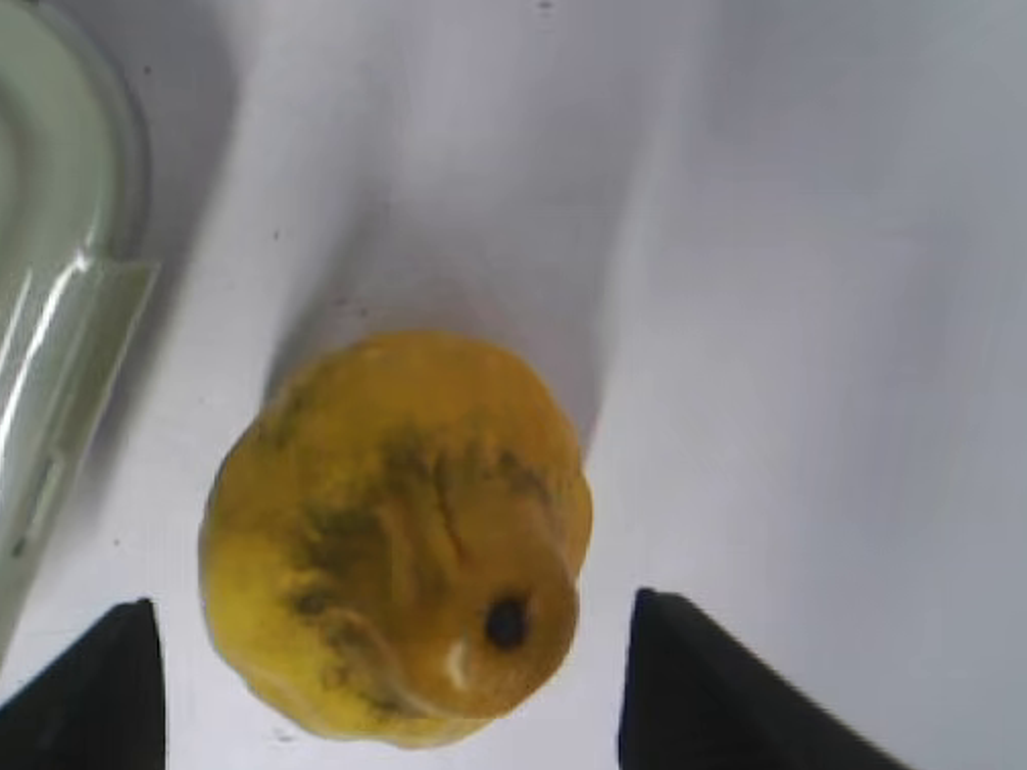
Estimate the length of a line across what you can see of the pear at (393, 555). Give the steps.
Real size ~ 6.7 cm
Endpoints: (373, 739), (418, 331)
Apparent size = sqrt((418 - 373)**2 + (739 - 331)**2) = 410 px
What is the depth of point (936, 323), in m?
0.197
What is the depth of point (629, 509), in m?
0.210
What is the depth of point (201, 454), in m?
0.213
